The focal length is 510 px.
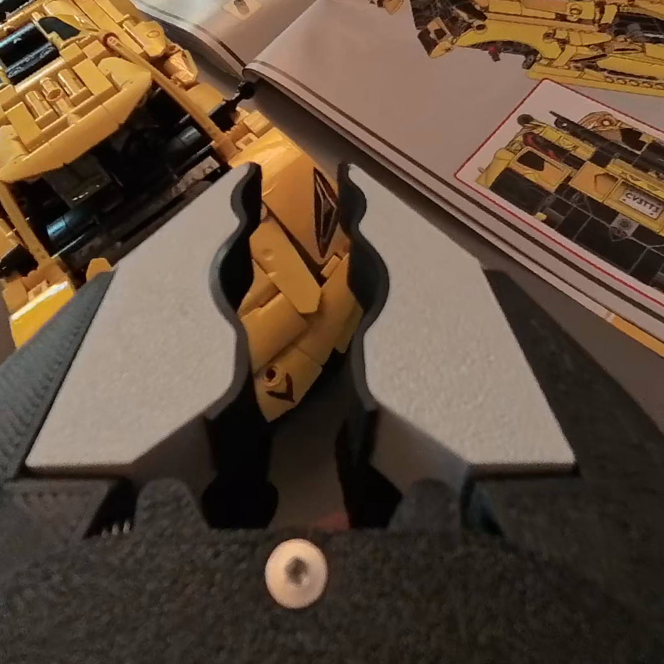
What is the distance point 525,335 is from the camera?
0.084 meters

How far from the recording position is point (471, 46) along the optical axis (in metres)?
0.227

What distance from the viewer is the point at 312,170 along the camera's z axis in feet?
0.582

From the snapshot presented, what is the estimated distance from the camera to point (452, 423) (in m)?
0.073

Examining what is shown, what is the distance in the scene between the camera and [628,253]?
0.193 meters

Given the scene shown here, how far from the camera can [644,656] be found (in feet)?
0.174

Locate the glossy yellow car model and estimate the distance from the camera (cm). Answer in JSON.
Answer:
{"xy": [120, 153], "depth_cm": 20.4}

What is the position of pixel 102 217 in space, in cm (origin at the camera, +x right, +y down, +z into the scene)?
(-9.0, -4.7, 19.0)

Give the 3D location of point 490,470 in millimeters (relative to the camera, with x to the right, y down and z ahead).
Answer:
(19, 15, 69)

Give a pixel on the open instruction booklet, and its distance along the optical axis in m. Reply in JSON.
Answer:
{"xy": [521, 74], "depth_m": 0.219}

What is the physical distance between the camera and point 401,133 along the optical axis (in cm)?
21.9

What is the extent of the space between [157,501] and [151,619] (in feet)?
0.044

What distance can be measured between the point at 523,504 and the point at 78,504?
5.1cm

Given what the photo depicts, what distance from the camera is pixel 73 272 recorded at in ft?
0.603
